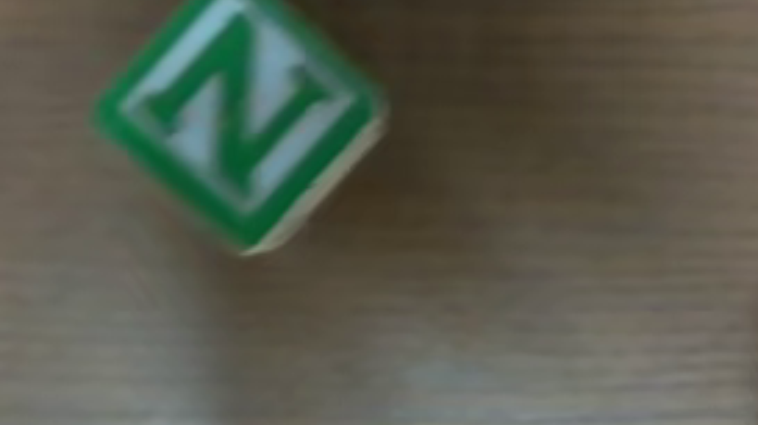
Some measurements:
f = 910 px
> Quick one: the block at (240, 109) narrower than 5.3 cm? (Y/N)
Y
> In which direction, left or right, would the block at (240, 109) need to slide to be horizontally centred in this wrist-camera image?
right
